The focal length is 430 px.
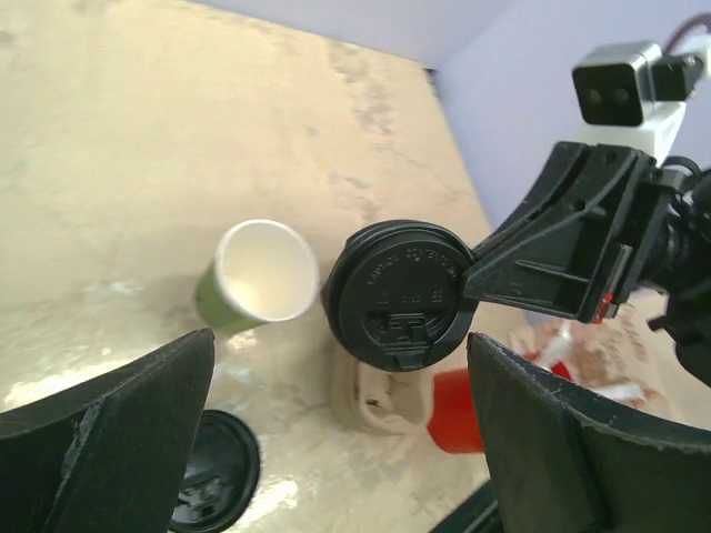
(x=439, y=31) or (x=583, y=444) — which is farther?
(x=439, y=31)

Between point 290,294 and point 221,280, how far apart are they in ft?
0.205

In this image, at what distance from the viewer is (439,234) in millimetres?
224

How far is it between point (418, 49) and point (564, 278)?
69.9 cm

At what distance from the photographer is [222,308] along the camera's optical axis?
1.150 feet

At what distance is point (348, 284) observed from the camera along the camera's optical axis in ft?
0.719

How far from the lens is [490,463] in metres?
0.121

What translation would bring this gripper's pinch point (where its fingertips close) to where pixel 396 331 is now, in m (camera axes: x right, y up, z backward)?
(0.026, -0.009, -0.090)

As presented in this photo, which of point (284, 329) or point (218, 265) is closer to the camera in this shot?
point (218, 265)

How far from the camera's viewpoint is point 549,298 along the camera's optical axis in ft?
0.822

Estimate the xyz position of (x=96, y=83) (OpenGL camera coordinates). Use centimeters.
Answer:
(-26.7, 18.7, -42.9)

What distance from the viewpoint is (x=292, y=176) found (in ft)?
1.793

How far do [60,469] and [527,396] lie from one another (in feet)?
0.296

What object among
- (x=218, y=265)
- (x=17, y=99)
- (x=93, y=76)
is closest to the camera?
(x=218, y=265)

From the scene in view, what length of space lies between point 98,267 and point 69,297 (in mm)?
35

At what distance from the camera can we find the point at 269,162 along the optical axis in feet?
1.743

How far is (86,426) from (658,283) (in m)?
0.323

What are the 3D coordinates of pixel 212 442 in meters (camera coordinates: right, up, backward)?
(-0.125, -0.144, -0.358)

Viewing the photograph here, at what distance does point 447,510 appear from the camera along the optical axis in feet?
1.710

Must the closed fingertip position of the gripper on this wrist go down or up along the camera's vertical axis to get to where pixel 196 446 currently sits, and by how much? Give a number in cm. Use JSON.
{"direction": "down", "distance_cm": 11.9}

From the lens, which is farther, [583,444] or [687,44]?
[687,44]

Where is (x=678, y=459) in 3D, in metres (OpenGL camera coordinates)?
(0.038, -0.023, -0.051)

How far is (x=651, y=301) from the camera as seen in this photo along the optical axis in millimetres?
555

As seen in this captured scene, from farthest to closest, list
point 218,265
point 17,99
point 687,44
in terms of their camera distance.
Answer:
point 17,99 > point 218,265 > point 687,44

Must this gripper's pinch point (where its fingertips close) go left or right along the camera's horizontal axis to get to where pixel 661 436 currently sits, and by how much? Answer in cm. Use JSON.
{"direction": "right", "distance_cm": 5.3}

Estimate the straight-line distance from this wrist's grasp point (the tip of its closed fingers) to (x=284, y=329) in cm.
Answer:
33.1

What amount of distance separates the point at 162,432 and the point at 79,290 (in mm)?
316
